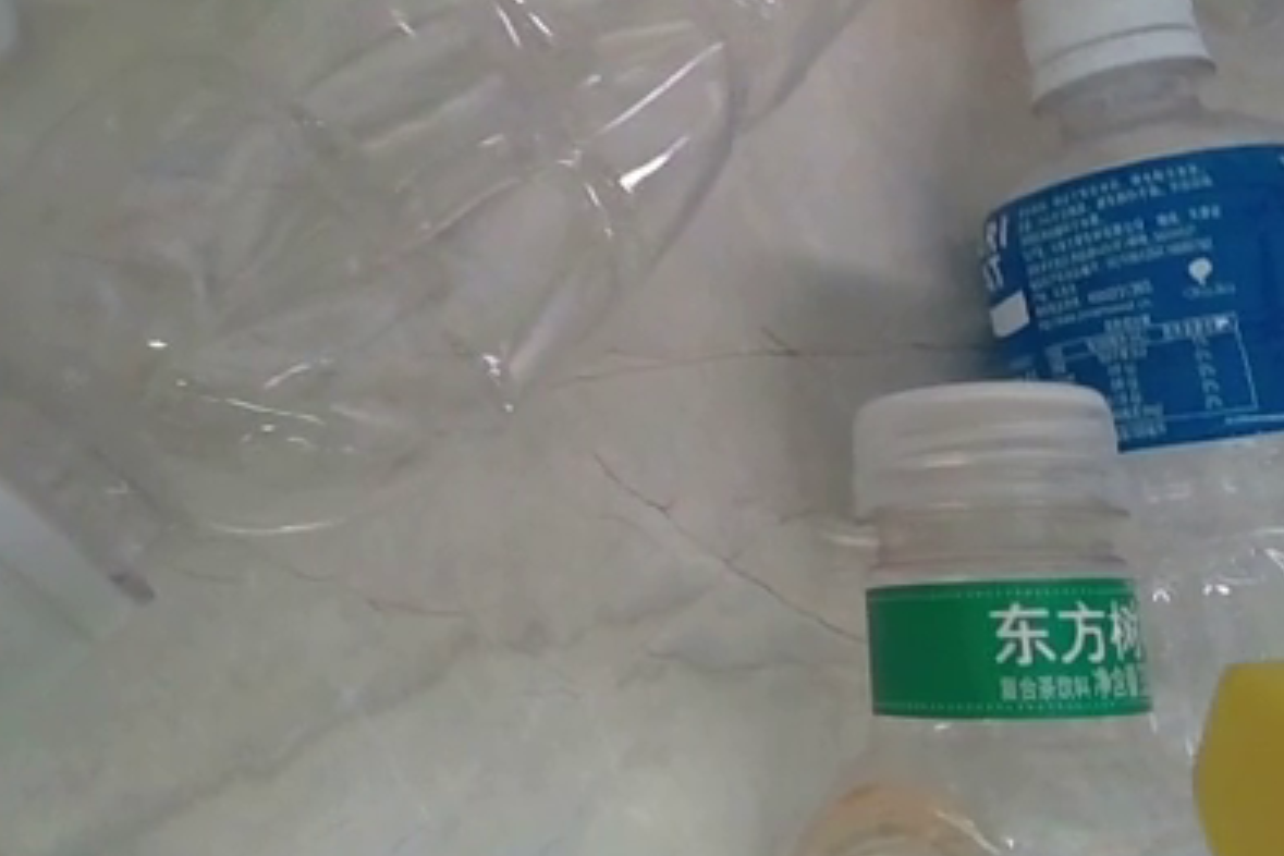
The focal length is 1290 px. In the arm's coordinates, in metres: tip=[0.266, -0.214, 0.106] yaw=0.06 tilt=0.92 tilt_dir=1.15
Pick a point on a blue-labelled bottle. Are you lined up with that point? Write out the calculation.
Blue-labelled bottle: at (1177, 269)
Spot straight below the gripper: (198, 714)
Gap right in the image ≈ 0.134 m
Gap up in the image ≈ 0.066 m
Image right, in the arm's axes = (cos(yaw), sin(yaw)) = (cos(0.06), sin(0.06)) = (0.998, 0.060)
Image up, in the arm's axes = (-sin(yaw), cos(yaw)) = (-0.060, 0.998)
Move = gap right × image right + gap up × image up = 0.134 × (0.998, 0.060) + 0.066 × (-0.060, 0.998) = (0.130, 0.074) m
Goal = tip + move = (0.266, -0.214) + (0.130, 0.074) = (0.396, -0.140) m
Length of the move = √(0.130² + 0.074²) = 0.150 m
Lined up (within 0.02 m)? 0.150 ≥ 0.02, so no
